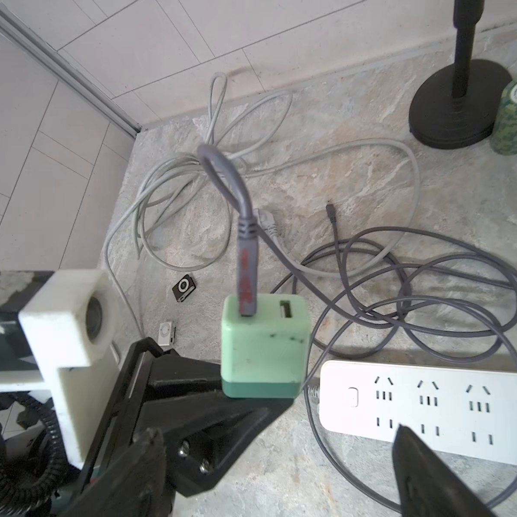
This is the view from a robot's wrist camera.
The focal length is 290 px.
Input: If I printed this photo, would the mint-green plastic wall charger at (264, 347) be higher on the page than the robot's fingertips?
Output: yes
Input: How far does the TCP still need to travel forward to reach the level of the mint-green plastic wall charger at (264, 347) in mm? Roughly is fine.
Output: 46 millimetres
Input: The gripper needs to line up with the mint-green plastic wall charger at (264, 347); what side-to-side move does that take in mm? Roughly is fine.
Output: left 6 millimetres
